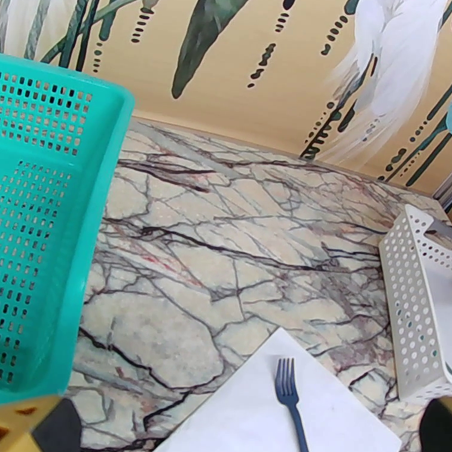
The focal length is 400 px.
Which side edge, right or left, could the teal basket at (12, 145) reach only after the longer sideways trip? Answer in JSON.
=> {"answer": "right"}
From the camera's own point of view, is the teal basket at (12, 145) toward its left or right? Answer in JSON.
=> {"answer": "left"}
